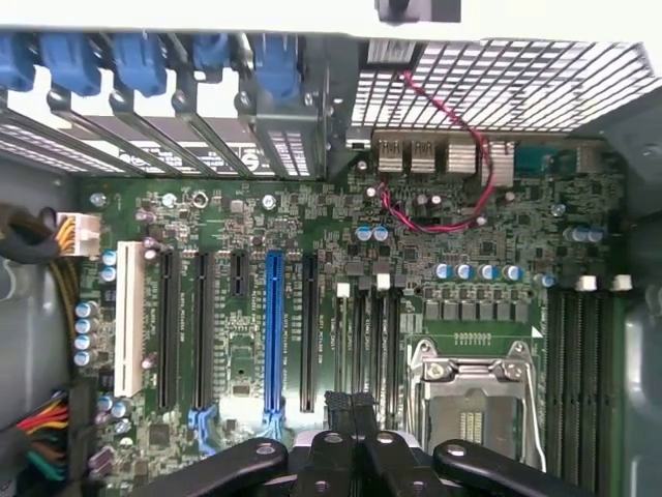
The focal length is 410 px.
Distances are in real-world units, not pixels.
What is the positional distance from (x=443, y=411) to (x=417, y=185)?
13.3 cm

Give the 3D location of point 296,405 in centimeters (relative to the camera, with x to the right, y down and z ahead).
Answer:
(-2.0, 8.9, 23.8)

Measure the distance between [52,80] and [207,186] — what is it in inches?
4.67

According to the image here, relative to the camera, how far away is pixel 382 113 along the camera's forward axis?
18.4 cm

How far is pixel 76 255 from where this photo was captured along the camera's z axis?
0.711 ft

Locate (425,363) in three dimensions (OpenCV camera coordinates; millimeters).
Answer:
(55, 64, 236)

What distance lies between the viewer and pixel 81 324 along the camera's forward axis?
22.9 centimetres

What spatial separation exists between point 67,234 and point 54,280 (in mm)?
35

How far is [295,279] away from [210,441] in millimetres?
107

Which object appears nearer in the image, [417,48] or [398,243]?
[417,48]

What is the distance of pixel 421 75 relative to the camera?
0.142 m

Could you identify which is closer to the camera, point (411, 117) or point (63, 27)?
point (63, 27)

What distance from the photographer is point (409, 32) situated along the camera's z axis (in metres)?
0.091

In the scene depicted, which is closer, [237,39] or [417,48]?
[417,48]

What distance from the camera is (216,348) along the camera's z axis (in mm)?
239

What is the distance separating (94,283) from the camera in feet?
0.779

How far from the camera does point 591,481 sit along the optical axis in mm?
238

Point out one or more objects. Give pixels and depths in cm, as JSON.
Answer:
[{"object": "socket", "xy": [471, 399], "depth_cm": 23.6}]
